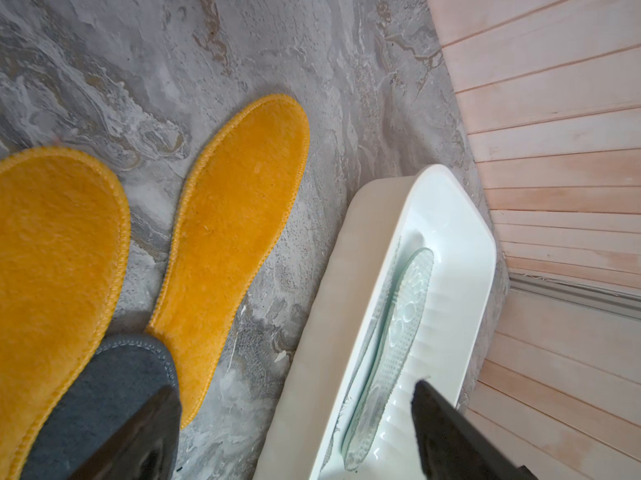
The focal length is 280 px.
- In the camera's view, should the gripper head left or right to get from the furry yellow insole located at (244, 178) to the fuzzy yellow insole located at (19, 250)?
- left
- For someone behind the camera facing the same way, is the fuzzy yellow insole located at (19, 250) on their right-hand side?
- no
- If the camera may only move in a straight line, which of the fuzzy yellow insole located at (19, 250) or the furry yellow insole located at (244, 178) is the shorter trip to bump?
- the fuzzy yellow insole
